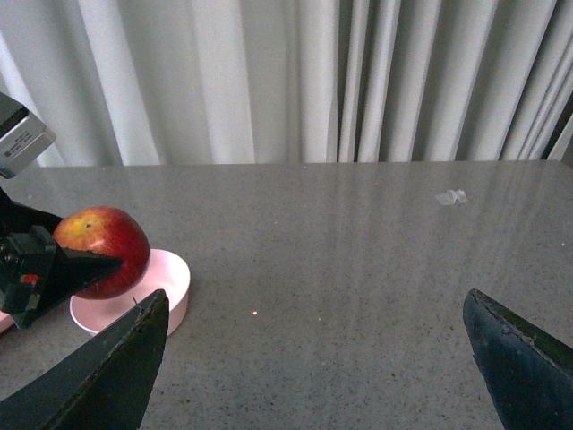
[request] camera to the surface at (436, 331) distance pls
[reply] 37.3 centimetres
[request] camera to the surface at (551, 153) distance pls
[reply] 71.1 centimetres
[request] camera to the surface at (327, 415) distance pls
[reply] 30.2 centimetres
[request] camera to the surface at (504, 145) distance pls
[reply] 70.8 centimetres
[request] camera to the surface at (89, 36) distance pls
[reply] 58.1 centimetres
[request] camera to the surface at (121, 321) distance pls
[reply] 8.3 centimetres
